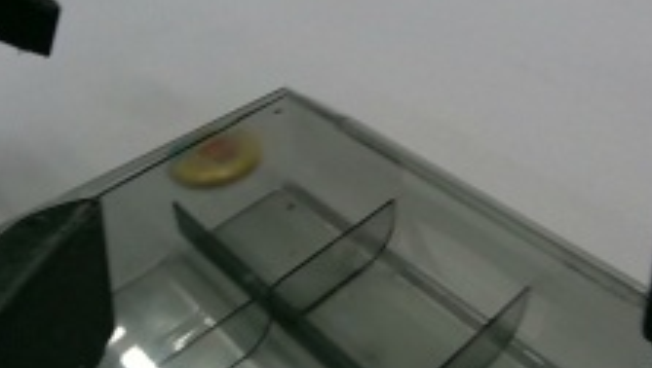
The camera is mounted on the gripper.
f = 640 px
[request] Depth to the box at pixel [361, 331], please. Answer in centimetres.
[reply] 22.4 centimetres
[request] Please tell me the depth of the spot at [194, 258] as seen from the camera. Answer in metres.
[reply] 0.255 metres
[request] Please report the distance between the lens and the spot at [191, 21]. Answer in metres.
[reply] 0.414 metres
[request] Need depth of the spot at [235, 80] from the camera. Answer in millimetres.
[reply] 357 millimetres
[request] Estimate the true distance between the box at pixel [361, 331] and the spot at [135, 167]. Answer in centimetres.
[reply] 10.0 centimetres
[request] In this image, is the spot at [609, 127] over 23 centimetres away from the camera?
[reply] yep
